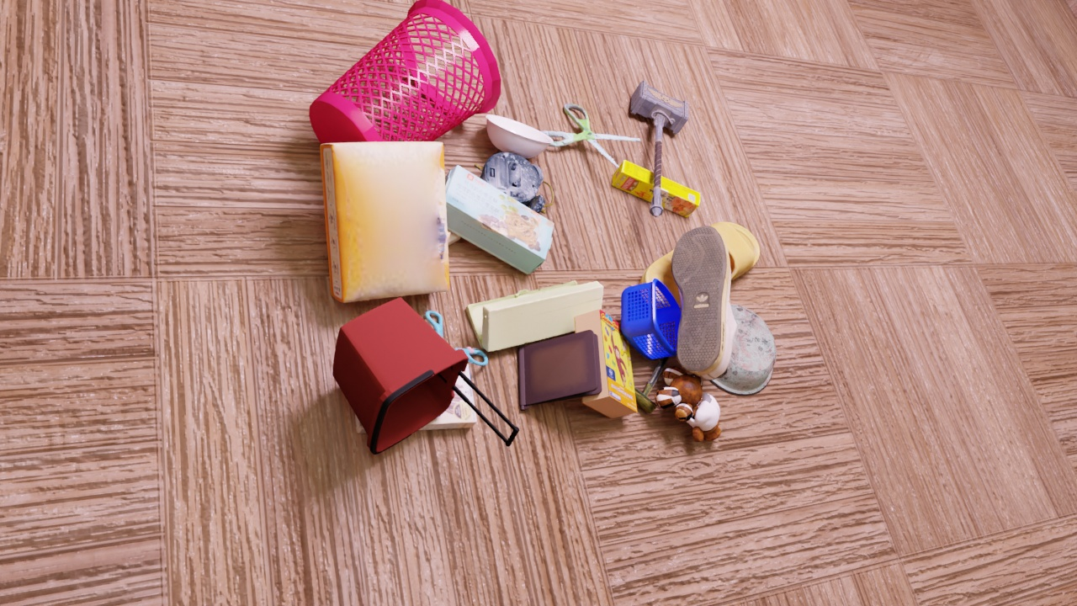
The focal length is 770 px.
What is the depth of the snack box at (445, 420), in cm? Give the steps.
Edge pixels: (357, 422), (476, 415)
Real size across the line of sight ≈ 14.9 cm
Apparent size = √((476 - 357)² + (422 - 415)²) = 119 px
Distance = focal length × real size / apparent size = 770 × 14.9 / 119 = 96.4 cm
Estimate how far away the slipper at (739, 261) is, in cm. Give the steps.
Edge pixels: (641, 281), (759, 244)
Real size across the line of sight ≈ 19.7 cm
Apparent size = √((759 - 641)² + (281 - 244)²) = 124 px
Distance = focal length × real size / apparent size = 770 × 19.7 / 124 = 122.3 cm
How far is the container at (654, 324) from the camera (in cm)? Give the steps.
Edge pixels: (653, 279), (653, 359)
Real size across the line of sight ≈ 11.7 cm
Apparent size = 359 - 279 = 80 px
Distance = focal length × real size / apparent size = 770 × 11.7 / 80 = 112.6 cm
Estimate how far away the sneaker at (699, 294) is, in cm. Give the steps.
Edge pixels: (699, 227), (709, 380)
Real size across the line of sight ≈ 22.6 cm
Apparent size = √((709 - 699)² + (380 - 227)²) = 153 px
Distance = focal length × real size / apparent size = 770 × 22.6 / 153 = 113.7 cm
